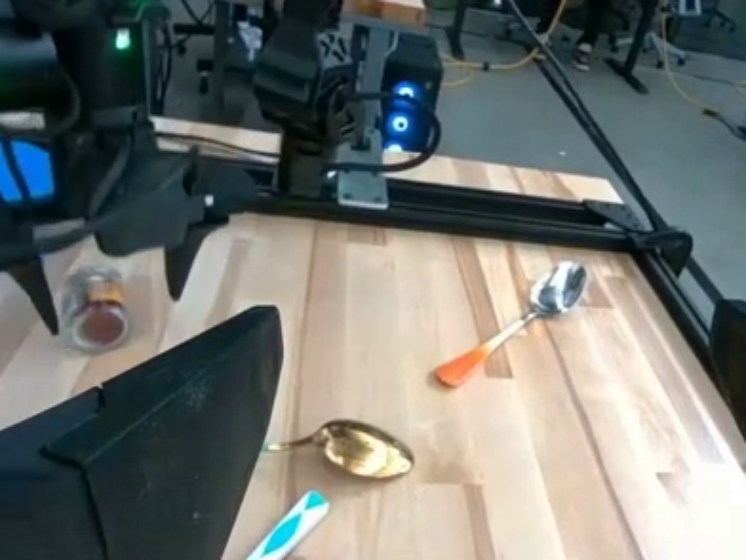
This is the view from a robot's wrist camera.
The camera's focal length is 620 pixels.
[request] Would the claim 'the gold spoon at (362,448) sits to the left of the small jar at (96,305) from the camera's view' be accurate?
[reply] no
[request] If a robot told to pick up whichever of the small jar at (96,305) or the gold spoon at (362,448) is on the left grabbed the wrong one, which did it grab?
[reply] the gold spoon
